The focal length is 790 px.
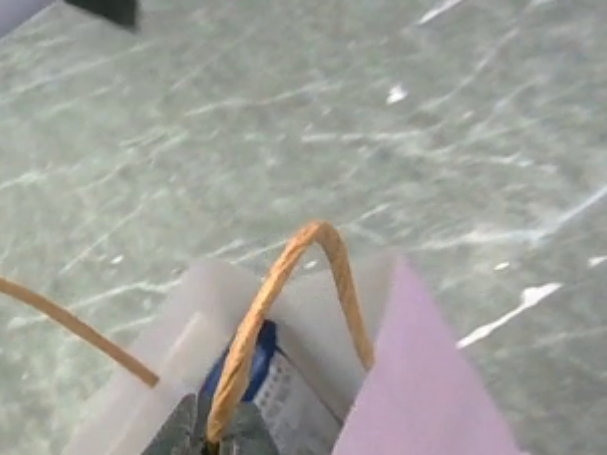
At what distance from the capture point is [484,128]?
51.1 cm

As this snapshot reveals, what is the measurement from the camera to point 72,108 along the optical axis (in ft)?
2.13

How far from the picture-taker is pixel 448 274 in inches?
18.27

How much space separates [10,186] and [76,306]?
0.14 metres

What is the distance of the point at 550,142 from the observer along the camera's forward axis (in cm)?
49.1

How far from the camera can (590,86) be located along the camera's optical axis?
50.4cm

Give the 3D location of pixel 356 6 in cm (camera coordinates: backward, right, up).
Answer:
(-60.5, 3.8, 16.1)

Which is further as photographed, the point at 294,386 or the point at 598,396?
the point at 598,396

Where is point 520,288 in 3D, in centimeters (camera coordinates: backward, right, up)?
(-44.5, 12.0, -3.5)

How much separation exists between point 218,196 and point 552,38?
0.790ft

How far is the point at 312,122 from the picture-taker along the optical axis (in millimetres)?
558

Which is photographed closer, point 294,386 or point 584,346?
point 294,386

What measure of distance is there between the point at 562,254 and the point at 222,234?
215 mm

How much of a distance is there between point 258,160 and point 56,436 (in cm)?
23.0

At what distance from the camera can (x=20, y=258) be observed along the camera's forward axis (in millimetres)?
578

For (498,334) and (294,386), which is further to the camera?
(498,334)

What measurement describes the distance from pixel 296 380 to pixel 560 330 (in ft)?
0.75

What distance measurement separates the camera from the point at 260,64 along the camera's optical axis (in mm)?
606

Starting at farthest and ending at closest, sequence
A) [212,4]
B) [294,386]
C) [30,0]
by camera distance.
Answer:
1. [30,0]
2. [212,4]
3. [294,386]

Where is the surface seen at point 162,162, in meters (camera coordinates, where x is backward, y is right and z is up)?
(-0.584, -0.104, 0.047)

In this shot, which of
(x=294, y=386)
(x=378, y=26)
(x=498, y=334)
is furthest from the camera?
(x=378, y=26)

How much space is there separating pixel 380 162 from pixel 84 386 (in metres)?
0.24

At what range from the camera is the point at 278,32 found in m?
0.62
